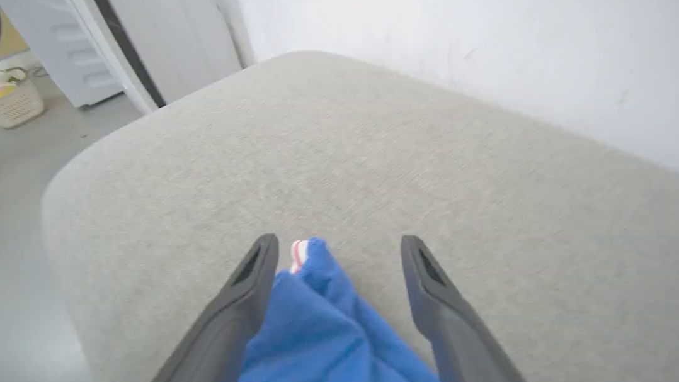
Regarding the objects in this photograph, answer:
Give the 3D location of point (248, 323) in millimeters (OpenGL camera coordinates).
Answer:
(-23, -34, -77)

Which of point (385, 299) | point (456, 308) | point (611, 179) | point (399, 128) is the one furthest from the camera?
point (399, 128)

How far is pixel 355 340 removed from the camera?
16.4 centimetres

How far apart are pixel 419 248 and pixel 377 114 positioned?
303mm

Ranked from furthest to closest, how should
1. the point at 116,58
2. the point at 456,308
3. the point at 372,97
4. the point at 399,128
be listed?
1. the point at 116,58
2. the point at 372,97
3. the point at 399,128
4. the point at 456,308

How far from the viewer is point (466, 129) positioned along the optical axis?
0.342m

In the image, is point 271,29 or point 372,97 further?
point 271,29

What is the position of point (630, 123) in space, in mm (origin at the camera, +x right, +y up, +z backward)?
(398, 93, -413)

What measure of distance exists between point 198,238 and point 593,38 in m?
0.524

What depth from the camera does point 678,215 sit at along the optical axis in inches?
9.24

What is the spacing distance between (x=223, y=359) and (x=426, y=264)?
6.0cm

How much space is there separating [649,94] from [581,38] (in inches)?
4.38

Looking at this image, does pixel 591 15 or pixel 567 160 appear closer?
pixel 567 160

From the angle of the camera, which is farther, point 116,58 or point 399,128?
point 116,58

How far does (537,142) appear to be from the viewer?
31.8cm

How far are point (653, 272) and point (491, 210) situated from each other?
11.1 cm

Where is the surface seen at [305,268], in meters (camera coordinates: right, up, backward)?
(-0.021, -0.048, -0.189)

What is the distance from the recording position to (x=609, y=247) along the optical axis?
217 mm

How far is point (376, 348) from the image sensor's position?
168 mm

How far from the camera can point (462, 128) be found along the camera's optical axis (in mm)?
345

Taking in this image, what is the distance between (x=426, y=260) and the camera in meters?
0.093

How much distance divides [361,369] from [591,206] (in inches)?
9.00

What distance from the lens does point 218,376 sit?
0.195 feet
